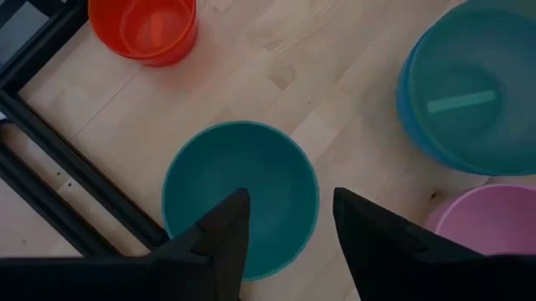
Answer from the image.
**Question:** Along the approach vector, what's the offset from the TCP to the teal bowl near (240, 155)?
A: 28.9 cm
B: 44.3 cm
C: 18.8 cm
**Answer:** C

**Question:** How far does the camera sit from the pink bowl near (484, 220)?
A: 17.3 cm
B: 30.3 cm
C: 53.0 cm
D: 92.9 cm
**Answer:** B

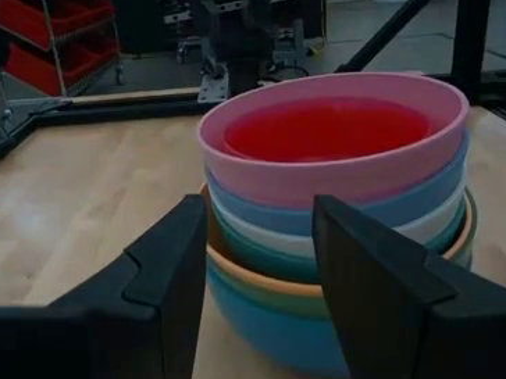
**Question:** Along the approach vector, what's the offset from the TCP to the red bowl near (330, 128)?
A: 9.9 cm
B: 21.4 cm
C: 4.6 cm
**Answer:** B

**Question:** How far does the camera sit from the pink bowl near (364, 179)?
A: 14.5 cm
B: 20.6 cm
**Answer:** B

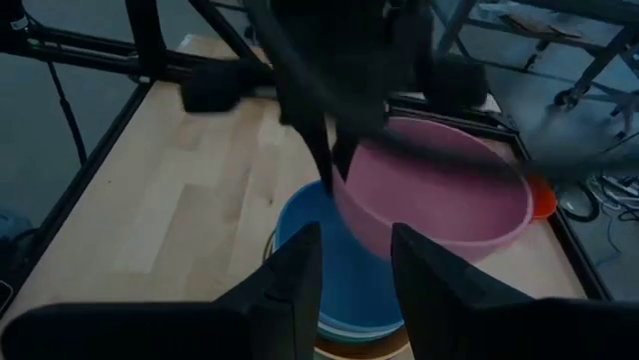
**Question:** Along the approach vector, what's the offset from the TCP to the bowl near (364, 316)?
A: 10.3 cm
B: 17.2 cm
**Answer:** A

